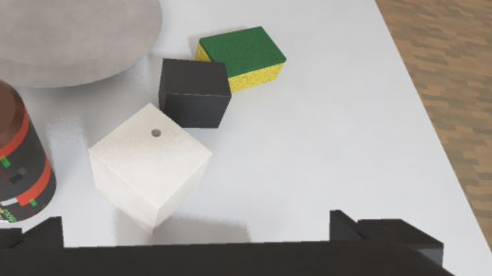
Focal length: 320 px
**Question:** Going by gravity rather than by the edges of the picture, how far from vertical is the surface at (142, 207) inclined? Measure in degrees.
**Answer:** 0

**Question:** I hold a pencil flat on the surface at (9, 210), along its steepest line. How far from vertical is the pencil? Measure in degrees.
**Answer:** 0

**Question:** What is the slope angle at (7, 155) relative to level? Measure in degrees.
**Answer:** 90

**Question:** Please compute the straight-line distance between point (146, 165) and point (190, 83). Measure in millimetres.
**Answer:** 113

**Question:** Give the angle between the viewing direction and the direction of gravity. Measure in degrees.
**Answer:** 38

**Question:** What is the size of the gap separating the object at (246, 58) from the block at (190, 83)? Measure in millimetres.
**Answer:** 5

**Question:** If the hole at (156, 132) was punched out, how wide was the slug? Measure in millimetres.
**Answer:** 8

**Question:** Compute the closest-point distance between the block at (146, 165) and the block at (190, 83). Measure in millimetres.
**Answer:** 29

